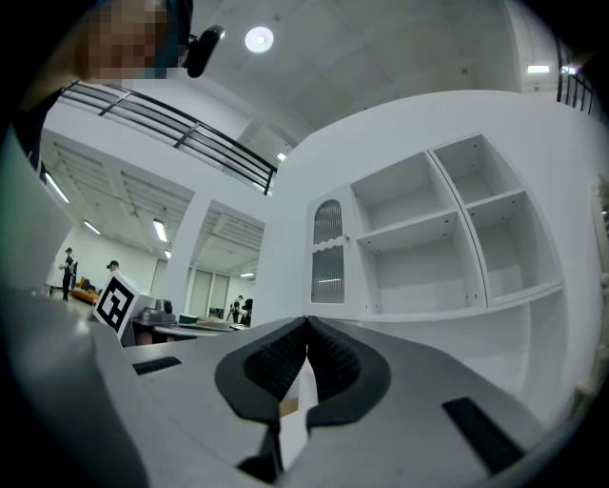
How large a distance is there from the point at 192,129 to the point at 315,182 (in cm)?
228.9

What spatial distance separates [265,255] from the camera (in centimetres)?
175.6

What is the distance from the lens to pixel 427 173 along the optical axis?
55.9 centimetres

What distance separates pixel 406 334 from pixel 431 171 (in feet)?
2.486

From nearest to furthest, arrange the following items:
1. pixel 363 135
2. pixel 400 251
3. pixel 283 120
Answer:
pixel 400 251 < pixel 363 135 < pixel 283 120

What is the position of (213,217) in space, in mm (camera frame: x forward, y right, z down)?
(2233, -1628, -442)

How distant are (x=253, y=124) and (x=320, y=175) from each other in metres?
3.103

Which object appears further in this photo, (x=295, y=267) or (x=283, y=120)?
(x=283, y=120)

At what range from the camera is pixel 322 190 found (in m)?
1.335

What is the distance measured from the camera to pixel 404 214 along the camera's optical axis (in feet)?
2.283

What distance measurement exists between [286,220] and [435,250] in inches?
55.48

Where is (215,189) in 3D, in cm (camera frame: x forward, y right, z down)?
(160.3, -117.5, -69.3)

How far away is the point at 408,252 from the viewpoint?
2.062 ft

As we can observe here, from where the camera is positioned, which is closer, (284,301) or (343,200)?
(343,200)

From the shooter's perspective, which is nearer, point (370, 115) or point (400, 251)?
point (400, 251)

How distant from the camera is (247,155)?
245.1 centimetres

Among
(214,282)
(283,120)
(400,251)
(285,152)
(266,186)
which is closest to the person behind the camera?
(400,251)

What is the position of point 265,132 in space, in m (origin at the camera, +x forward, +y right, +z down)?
(3.132, -1.073, -2.897)

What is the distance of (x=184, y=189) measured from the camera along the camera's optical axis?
4.527 ft

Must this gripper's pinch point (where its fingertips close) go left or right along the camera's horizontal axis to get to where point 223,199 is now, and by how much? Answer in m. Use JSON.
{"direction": "left", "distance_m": 1.072}

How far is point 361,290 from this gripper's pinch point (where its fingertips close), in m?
0.482

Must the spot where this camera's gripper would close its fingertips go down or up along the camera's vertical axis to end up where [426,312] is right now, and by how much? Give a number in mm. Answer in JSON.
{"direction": "down", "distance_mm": 250}

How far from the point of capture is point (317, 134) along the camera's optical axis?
1949 mm

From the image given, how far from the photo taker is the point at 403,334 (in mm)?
524

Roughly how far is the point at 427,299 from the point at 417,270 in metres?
0.144

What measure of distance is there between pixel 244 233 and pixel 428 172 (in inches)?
110.76

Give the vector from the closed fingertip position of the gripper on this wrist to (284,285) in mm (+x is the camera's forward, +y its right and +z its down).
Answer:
(1207, -201, 344)
